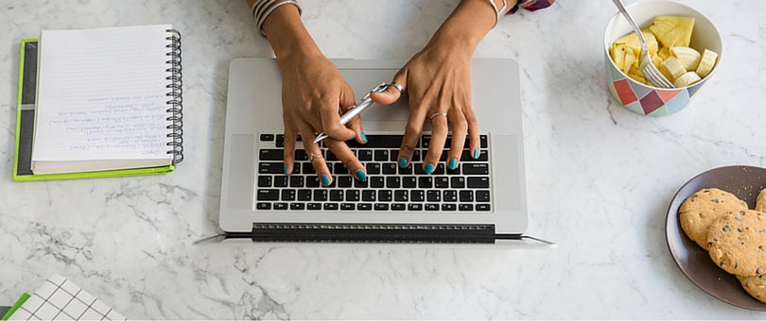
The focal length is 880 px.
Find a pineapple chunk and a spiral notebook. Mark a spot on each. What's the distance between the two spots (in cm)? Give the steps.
Pineapple chunk: pixel (672, 30), depth: about 104.7 cm
Spiral notebook: pixel (98, 104), depth: about 107.0 cm
Difference in the image plane: about 69.4 cm
Depth difference = 107.0 - 104.7 = 2.3 cm
Distance = sqrt(difference in the image plane^2 + depth difference^2) = sqrt(69.4^2 + 2.3^2) = 69.4 cm
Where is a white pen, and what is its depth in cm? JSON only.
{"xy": [356, 109], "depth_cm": 103.0}
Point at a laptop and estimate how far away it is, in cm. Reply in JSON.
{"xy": [387, 186], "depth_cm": 102.9}
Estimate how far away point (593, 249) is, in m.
1.030
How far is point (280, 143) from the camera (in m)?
1.049
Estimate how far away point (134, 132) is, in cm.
106.0
